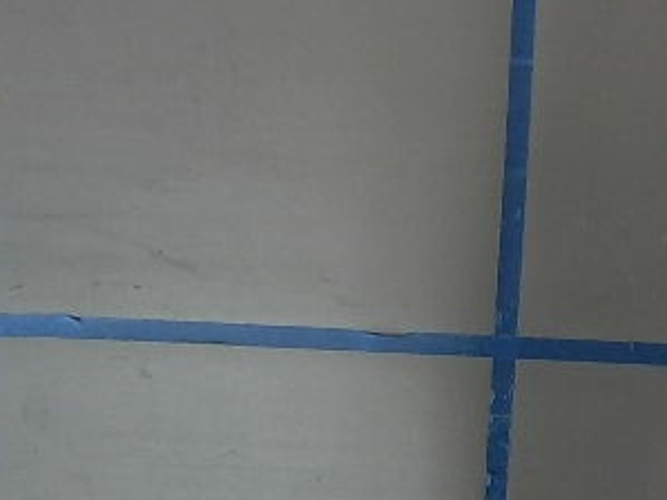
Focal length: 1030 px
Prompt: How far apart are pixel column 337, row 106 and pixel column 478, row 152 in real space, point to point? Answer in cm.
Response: 6.3 centimeters

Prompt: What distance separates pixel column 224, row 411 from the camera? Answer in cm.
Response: 46.0 centimeters

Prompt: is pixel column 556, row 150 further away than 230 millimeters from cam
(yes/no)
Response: yes

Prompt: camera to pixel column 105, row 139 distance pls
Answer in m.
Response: 0.448 meters

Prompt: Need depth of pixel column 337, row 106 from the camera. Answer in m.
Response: 0.439 meters

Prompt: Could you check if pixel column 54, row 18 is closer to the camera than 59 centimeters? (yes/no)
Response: yes

